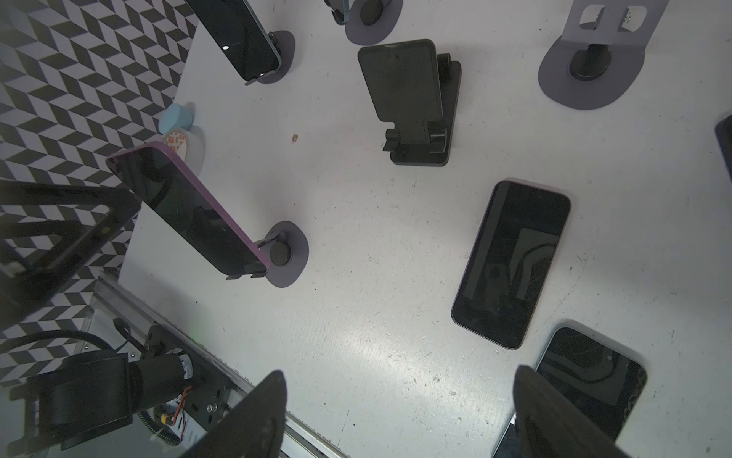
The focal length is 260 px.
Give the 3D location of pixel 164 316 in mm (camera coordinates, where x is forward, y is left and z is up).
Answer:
(423, 381, -116)

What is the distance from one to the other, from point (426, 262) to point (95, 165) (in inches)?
24.38

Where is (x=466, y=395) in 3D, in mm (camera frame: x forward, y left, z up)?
(254, -72, -142)

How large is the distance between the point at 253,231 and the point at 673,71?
0.498 meters

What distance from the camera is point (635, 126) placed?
9.18 inches

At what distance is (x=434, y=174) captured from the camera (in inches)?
11.51

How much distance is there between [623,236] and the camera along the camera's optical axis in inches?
8.93

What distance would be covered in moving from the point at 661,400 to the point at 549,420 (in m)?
0.232

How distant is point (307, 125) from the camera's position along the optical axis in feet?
1.200

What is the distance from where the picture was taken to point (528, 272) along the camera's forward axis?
24.5 centimetres

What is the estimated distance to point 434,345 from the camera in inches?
10.64

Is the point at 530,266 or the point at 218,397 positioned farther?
the point at 218,397

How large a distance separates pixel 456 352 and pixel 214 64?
595 mm

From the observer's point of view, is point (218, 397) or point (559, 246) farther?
point (218, 397)

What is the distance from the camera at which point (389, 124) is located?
1.045 ft

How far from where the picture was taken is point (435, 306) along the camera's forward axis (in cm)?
27.5

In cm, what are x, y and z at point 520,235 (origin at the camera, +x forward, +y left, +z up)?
(25.1, -12.4, 0.7)

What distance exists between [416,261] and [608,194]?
189mm

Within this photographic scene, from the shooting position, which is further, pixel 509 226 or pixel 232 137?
pixel 232 137

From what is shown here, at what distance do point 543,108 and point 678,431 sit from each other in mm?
286

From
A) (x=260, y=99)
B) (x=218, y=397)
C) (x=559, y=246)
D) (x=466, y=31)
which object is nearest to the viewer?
(x=559, y=246)

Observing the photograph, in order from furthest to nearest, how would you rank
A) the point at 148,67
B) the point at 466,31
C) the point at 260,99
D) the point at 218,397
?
the point at 148,67 → the point at 260,99 → the point at 218,397 → the point at 466,31

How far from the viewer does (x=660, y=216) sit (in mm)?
219
